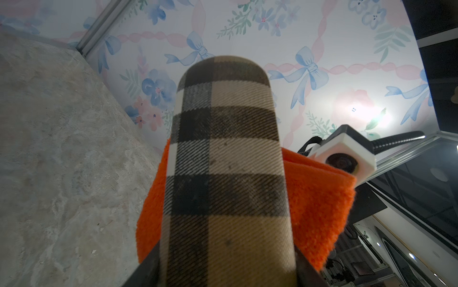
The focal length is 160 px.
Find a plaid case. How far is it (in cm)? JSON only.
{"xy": [226, 233], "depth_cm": 6.9}
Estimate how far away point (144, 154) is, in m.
0.598
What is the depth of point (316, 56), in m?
0.561
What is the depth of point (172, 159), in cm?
8.2
